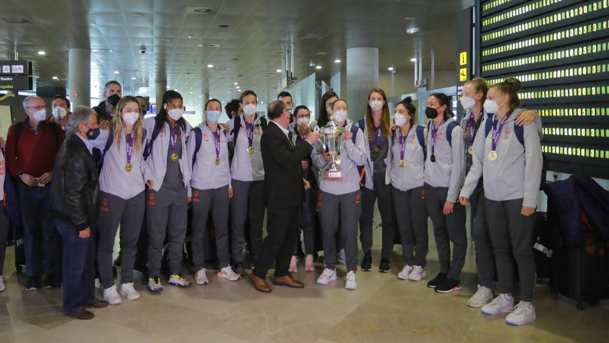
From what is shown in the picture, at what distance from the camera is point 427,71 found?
19719 mm

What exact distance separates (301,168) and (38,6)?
25.4 feet

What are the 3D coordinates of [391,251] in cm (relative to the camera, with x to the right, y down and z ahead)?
(95, 87, 544)

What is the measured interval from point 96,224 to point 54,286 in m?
1.19

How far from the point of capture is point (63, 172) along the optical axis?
3.81 m

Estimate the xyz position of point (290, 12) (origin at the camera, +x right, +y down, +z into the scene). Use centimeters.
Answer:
(-28, -316, 993)

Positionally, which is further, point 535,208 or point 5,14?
point 5,14

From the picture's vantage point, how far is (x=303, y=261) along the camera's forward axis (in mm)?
5801

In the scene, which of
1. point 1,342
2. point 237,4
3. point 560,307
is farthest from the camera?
point 237,4

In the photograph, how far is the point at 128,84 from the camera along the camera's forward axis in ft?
81.6

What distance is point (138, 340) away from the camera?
11.7ft

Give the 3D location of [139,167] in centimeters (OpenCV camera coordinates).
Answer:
(-146, -3, 439)

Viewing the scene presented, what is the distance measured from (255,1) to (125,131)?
5416 millimetres

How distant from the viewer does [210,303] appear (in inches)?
172

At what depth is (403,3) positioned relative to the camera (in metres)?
9.20

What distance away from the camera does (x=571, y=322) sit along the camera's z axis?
3.87 meters

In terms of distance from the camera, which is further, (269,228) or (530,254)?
(269,228)

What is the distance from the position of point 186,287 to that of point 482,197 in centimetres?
285

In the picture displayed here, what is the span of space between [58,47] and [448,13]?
1073 centimetres

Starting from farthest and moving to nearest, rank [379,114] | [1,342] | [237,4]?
1. [237,4]
2. [379,114]
3. [1,342]

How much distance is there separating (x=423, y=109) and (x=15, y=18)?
10361mm

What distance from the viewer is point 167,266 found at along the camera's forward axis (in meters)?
5.28

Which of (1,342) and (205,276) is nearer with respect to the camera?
(1,342)
